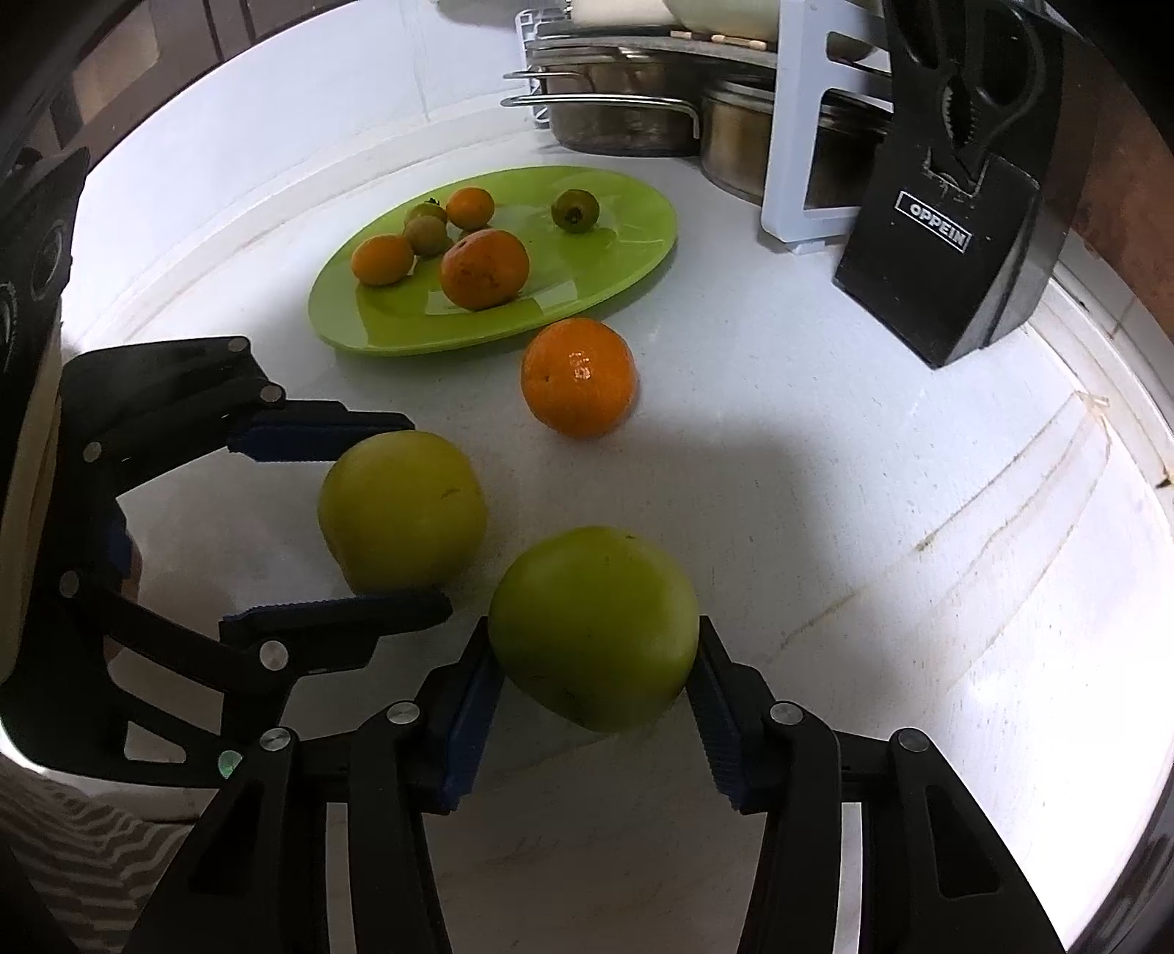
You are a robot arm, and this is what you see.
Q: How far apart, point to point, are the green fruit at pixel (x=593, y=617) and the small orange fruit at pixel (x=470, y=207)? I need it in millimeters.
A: Close to 267 mm.
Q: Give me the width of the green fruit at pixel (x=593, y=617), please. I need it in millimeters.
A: Around 46 mm, I'd say.
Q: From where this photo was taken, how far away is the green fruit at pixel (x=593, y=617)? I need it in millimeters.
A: Approximately 87 mm.
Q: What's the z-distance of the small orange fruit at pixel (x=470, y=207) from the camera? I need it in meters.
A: The small orange fruit at pixel (x=470, y=207) sits about 0.233 m away.
